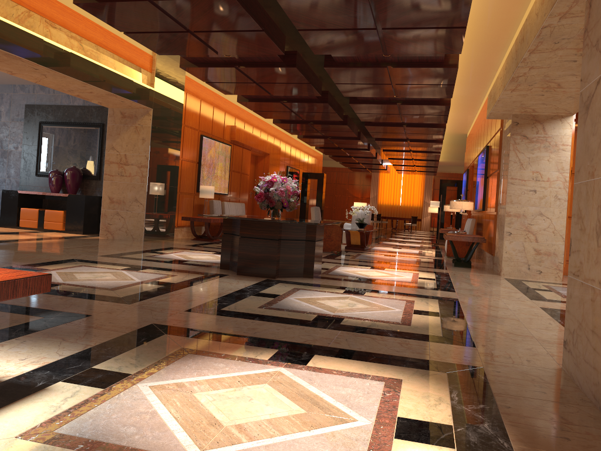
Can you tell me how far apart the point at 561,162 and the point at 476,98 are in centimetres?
593

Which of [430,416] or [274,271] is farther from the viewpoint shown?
[274,271]

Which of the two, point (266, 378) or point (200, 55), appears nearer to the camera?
point (266, 378)

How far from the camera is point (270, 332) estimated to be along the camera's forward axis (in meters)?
3.76

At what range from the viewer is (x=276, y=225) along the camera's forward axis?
21.5 ft

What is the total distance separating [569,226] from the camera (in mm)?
9541

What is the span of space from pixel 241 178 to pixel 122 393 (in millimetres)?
13885

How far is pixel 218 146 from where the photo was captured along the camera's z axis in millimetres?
14096

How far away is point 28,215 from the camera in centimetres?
1169

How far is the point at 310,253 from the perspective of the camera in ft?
22.5

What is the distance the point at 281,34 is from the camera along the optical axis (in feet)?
25.9

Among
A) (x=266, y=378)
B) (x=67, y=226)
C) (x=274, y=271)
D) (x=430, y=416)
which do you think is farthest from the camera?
(x=67, y=226)

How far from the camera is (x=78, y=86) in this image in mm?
8906

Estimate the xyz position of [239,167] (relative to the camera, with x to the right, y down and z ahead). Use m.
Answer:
(-1.86, -1.13, 15.95)

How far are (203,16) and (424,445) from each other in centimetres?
597

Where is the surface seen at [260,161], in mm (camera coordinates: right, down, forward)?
(-1402, -1517, 18400)

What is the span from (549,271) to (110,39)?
28.1ft

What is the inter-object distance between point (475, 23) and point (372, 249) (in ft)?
19.6

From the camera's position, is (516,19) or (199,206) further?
(199,206)

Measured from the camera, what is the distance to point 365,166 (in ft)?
88.5

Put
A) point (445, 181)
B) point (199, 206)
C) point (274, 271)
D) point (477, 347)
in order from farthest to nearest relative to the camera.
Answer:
point (445, 181) > point (199, 206) > point (274, 271) > point (477, 347)

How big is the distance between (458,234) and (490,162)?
6.32 feet

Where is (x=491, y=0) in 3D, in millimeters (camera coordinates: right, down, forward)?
(2833, -3030, 7713)
